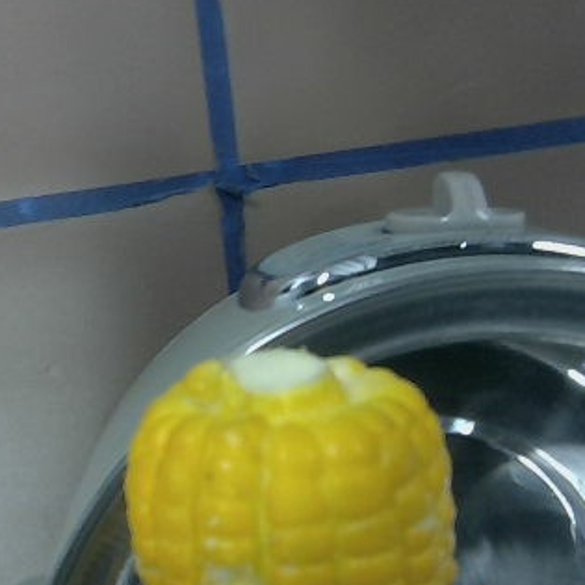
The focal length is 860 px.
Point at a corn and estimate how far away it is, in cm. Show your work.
Location: (286, 481)
Edges: (134, 555), (452, 555)
Size in pixels = 452 - 134 = 318 px
Physical size: about 4.5 cm
Distance from the camera = focal length * physical size / size in pixels = 860 * 4.5 / 318 = 12.2 cm
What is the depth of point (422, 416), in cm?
12.3
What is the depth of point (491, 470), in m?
0.27
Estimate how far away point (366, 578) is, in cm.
11.2
